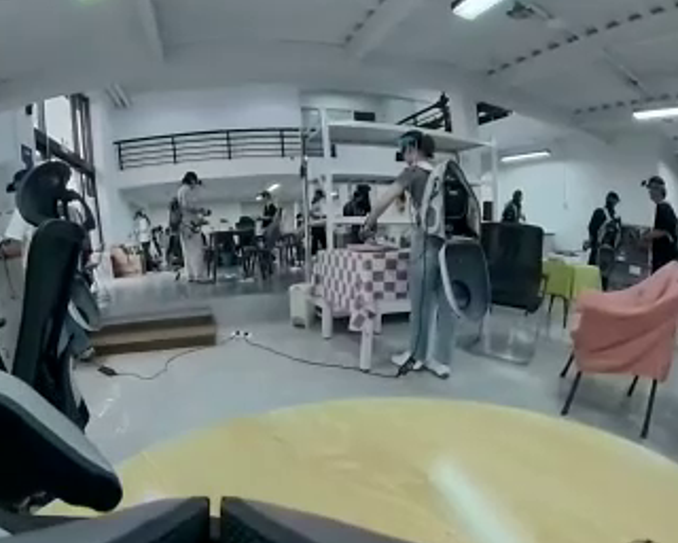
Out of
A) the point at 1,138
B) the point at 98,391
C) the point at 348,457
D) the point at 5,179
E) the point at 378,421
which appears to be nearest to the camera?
the point at 348,457

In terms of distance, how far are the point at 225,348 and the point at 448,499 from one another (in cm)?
255.6

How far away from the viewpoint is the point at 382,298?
81.64 inches

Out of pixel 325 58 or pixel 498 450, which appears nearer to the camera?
pixel 498 450

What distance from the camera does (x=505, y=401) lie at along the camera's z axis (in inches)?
71.52

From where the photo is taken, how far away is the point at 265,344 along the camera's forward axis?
260.9 cm

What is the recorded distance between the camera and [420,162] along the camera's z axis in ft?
6.864

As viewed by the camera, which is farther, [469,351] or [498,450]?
[469,351]

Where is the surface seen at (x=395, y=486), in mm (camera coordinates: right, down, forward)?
(49, 146, 203)

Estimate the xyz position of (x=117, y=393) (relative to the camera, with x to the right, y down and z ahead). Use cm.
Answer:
(-142.6, 78.0, 165.1)

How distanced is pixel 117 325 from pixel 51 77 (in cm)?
266.2

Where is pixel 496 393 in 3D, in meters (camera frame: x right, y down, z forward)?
(1.002, 0.687, 1.925)

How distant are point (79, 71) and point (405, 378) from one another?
394.7 centimetres

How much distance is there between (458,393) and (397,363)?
0.487m

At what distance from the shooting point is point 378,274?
80.87 inches

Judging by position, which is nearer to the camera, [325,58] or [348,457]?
[348,457]

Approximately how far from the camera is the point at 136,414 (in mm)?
1441

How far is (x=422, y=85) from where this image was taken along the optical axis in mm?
3794

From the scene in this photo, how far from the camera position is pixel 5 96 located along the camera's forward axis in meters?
2.009

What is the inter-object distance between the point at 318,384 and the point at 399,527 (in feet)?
6.109

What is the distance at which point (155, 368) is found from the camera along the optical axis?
2.079m

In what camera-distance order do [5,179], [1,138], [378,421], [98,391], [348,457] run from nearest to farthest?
[348,457], [378,421], [98,391], [5,179], [1,138]

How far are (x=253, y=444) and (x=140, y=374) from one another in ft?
7.479
